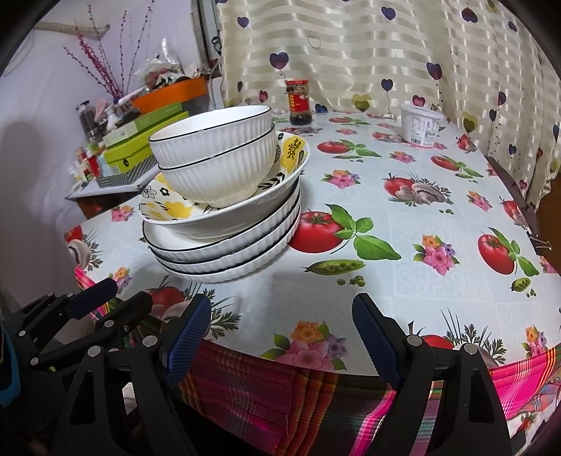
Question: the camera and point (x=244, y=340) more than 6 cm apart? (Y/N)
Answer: Y

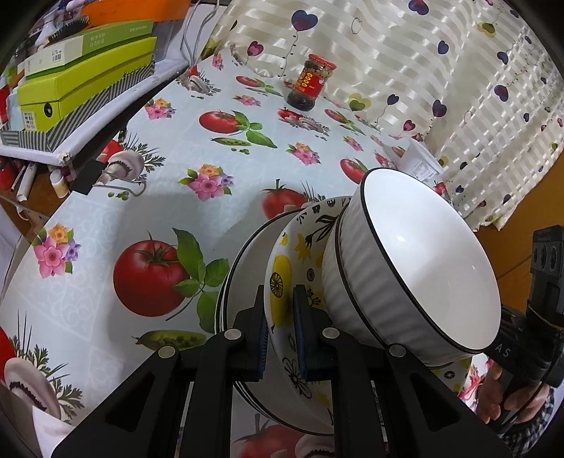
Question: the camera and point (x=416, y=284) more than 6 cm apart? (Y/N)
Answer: Y

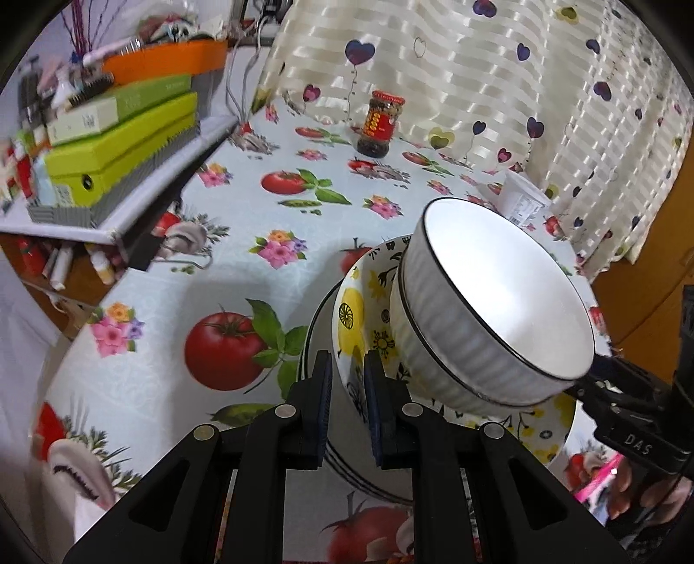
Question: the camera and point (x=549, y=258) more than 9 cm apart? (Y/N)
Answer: Y

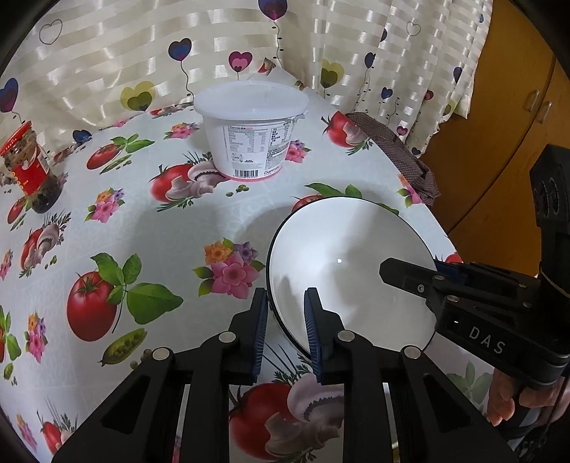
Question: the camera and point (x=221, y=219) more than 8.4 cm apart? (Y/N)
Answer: Y

